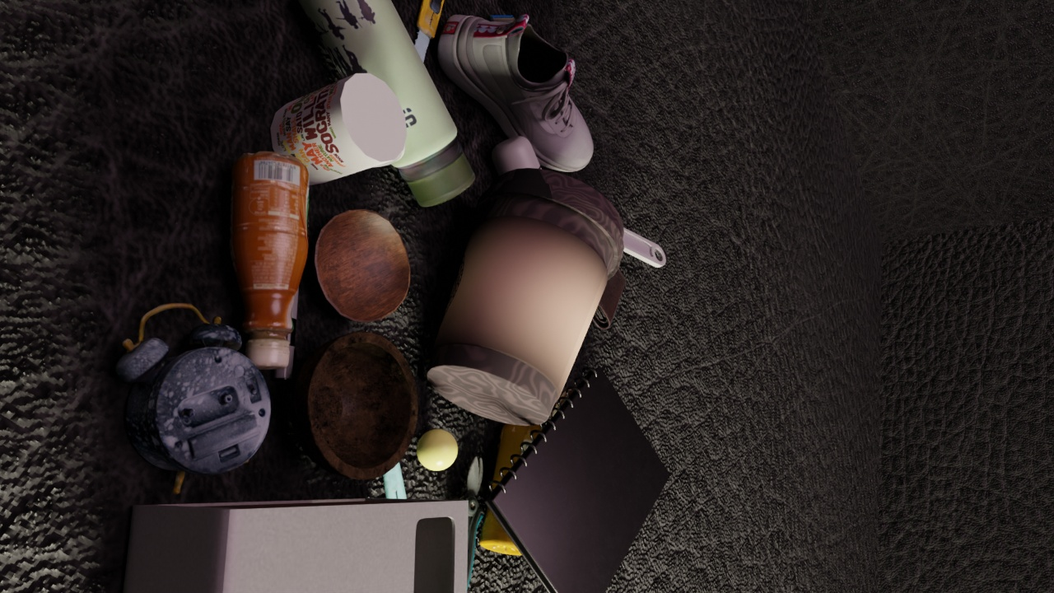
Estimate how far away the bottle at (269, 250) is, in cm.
59.4
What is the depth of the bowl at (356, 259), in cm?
69.2
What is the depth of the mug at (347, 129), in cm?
66.4
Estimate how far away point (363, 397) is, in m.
0.61
